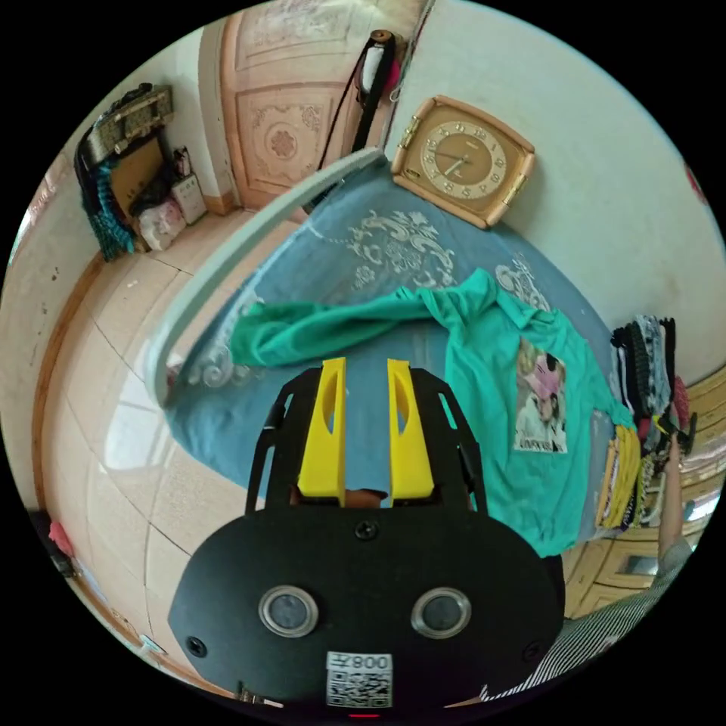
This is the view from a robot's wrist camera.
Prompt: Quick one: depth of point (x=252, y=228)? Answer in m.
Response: 0.239 metres

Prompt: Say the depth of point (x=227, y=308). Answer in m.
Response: 0.298 metres

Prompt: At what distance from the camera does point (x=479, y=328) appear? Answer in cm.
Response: 36.2 centimetres

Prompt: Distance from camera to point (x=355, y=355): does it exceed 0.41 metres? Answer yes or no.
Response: no

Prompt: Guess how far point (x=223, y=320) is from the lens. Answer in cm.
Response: 29.1 centimetres

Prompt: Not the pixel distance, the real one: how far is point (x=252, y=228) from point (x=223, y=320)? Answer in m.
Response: 0.148 metres

